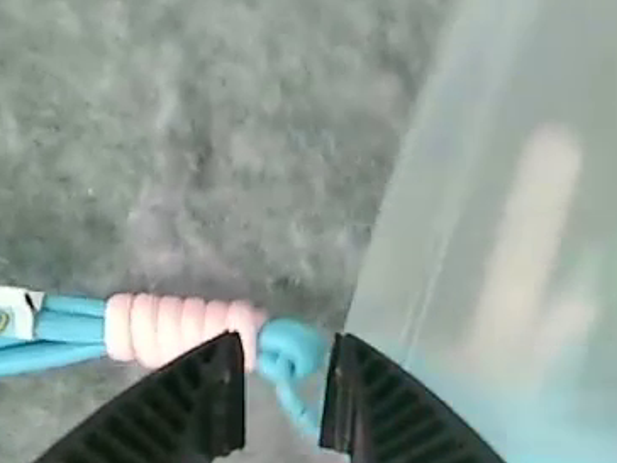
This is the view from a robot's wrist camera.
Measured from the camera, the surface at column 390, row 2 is 0.144 m away.
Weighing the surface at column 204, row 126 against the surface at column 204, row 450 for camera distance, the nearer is the surface at column 204, row 450.
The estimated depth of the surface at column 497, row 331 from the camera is 0.168 m.
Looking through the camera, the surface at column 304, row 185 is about 0.156 m away.
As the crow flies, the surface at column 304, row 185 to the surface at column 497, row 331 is 0.054 m.
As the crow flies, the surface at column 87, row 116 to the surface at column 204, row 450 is 0.073 m.
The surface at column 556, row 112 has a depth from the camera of 0.151 m.
